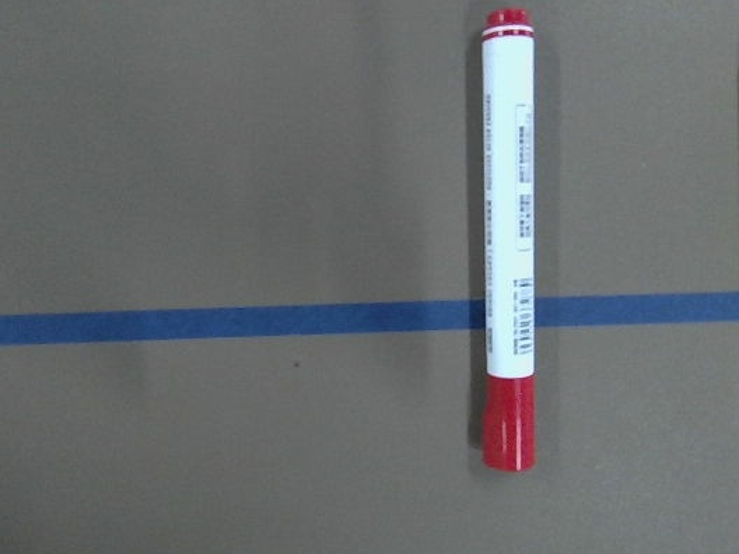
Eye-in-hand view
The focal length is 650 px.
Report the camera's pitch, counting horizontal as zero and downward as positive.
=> About 84 deg
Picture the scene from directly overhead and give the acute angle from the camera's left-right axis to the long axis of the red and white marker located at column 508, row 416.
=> About 89 deg
